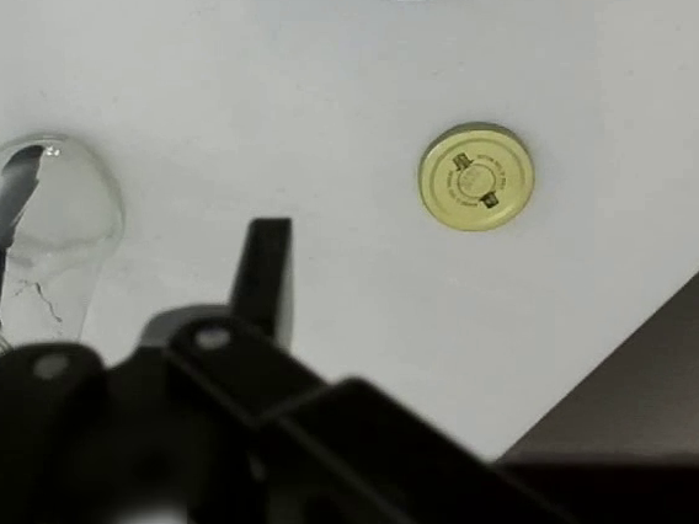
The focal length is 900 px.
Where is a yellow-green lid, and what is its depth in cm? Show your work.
Location: (479, 177)
Edges: (420, 177), (533, 177)
Apparent size = 533 - 420 = 113 px
Actual size ~ 6.5 cm
Distance from the camera = focal length * actual size / apparent size = 900 * 6.5 / 113 = 51.8 cm
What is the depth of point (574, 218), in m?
0.544
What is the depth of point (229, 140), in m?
0.513
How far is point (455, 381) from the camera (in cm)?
59.5
